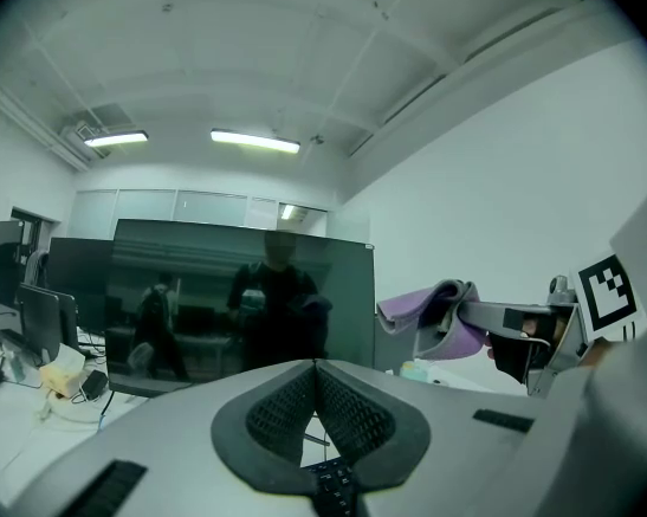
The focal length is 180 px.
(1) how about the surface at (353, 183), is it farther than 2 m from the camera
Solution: Yes
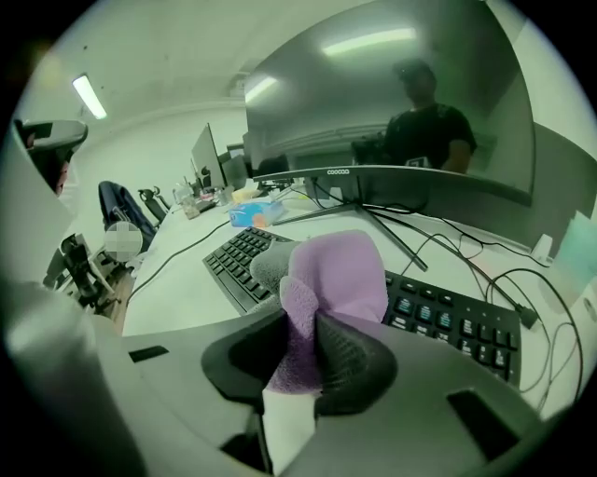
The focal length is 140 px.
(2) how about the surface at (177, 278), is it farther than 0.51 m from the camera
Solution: No
